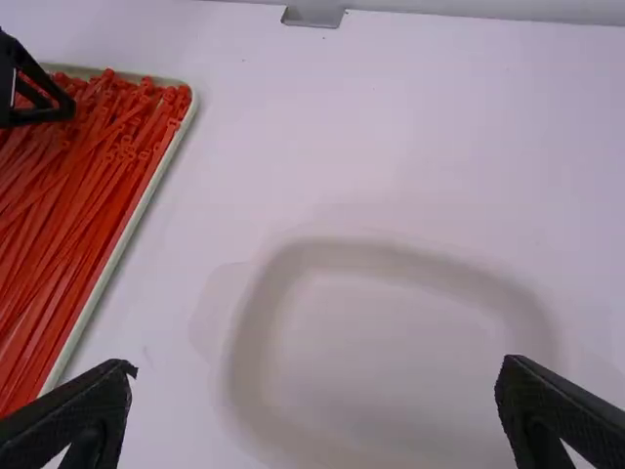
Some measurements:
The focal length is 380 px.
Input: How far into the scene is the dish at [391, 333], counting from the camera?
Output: about 10.1in
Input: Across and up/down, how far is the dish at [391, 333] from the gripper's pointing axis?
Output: right: 2.0in / down: 3.8in
